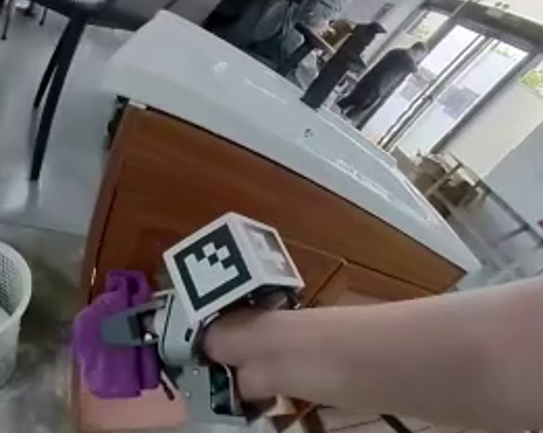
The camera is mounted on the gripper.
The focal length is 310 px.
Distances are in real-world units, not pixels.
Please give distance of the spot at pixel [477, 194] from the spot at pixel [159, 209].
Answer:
291.9cm
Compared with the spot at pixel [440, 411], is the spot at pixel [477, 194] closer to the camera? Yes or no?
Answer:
No
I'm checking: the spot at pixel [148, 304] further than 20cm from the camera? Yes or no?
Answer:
Yes
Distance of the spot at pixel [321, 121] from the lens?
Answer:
66.1cm
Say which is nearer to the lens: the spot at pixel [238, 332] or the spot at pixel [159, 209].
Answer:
The spot at pixel [238, 332]
